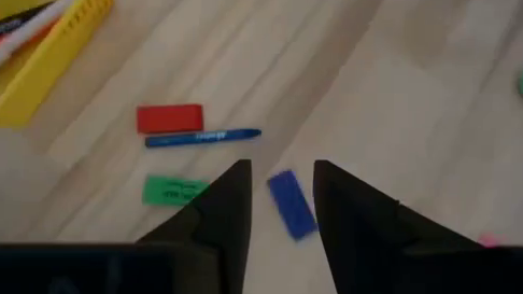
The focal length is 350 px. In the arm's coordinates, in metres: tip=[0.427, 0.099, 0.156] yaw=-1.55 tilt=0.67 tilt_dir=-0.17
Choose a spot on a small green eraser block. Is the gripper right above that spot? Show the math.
Small green eraser block: pixel (173, 190)
Where the gripper would land: (236, 207)
Offset right in the picture ≈ -0.047 m
Offset up in the picture ≈ 0.012 m
Picture right, in the arm's axes = (cos(yaw), sin(yaw)) = (cos(-1.55), sin(-1.55)) = (0.021, -1.000)
Picture up, in the arm's axes = (-sin(yaw), cos(yaw)) = (1.000, 0.021)
Move = offset right * picture right + offset up * picture up = -0.047 * (0.021, -1.000) + 0.012 * (1.000, 0.021) = (0.011, 0.047) m
New position = tip + move = (0.427, 0.099) + (0.011, 0.047) = (0.438, 0.146) m
Distance to move = sqrt(0.011^2 + 0.047^2) = 0.048 m
Lined up (within 0.02 m)? 0.048 >= 0.02, so no
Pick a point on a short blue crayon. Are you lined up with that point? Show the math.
Short blue crayon: pixel (201, 138)
Where the gripper would land: (236, 207)
Offset right in the picture ≈ -0.028 m
Offset up in the picture ≈ 0.051 m
Picture right, in the arm's axes = (cos(yaw), sin(yaw)) = (cos(-1.55), sin(-1.55)) = (0.021, -1.000)
Picture up, in the arm's axes = (-sin(yaw), cos(yaw)) = (1.000, 0.021)
Move = offset right * picture right + offset up * picture up = -0.028 * (0.021, -1.000) + 0.051 * (1.000, 0.021) = (0.050, 0.029) m
New position = tip + move = (0.427, 0.099) + (0.050, 0.029) = (0.477, 0.128) m
Distance to move = sqrt(0.050^2 + 0.029^2) = 0.058 m
Lined up (within 0.02 m)? 0.058 >= 0.02, so no
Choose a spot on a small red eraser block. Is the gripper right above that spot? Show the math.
Small red eraser block: pixel (170, 120)
Where the gripper would land: (236, 207)
Offset right in the picture ≈ -0.053 m
Offset up in the picture ≈ 0.064 m
Picture right, in the arm's axes = (cos(yaw), sin(yaw)) = (cos(-1.55), sin(-1.55)) = (0.021, -1.000)
Picture up, in the arm's axes = (-sin(yaw), cos(yaw)) = (1.000, 0.021)
Move = offset right * picture right + offset up * picture up = -0.053 * (0.021, -1.000) + 0.064 * (1.000, 0.021) = (0.063, 0.054) m
New position = tip + move = (0.427, 0.099) + (0.063, 0.054) = (0.490, 0.153) m
Distance to move = sqrt(0.063^2 + 0.054^2) = 0.083 m
Lined up (within 0.02 m)? 0.083 >= 0.02, so no
